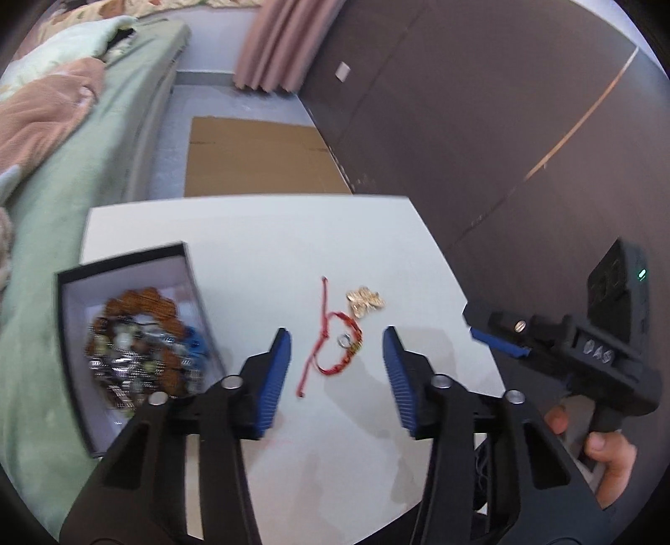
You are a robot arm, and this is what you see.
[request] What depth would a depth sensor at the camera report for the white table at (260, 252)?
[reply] About 242 mm from the camera.
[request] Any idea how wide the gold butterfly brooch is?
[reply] roughly 27 mm
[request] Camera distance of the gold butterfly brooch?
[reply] The gold butterfly brooch sits about 264 mm away.
